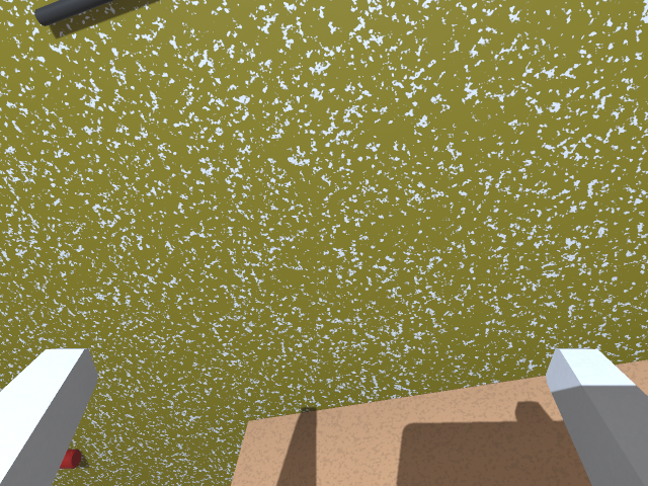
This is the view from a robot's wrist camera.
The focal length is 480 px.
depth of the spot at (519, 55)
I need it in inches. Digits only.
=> 5.8
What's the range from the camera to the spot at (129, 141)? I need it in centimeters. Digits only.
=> 17.7
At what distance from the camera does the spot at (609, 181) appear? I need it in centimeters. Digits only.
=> 16.6
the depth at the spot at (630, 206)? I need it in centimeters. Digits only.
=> 17.0
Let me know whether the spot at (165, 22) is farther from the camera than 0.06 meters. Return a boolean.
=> true
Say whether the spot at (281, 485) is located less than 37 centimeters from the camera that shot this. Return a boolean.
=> true
